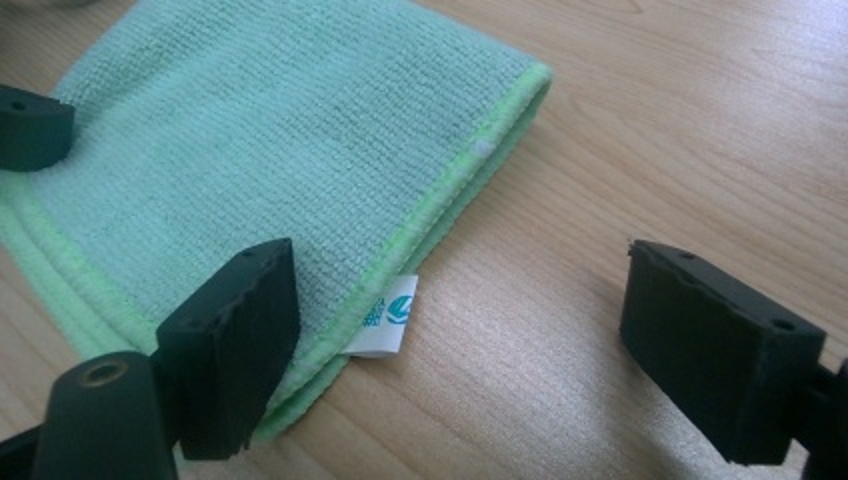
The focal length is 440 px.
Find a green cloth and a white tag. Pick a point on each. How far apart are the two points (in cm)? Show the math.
Green cloth: pixel (311, 121), depth ≈ 10.4 cm
White tag: pixel (375, 345), depth ≈ 10.0 cm
Offset across the image ≈ 5.5 cm
Depth offset = 10.4 − 10.0 = 0.4 cm
Straight-line distance = √(offset across the image² + depth offset²) = √(5.5² + 0.4²) = 5.5 cm
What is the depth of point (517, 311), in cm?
10.6
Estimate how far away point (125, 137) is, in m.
0.123
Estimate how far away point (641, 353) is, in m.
0.087
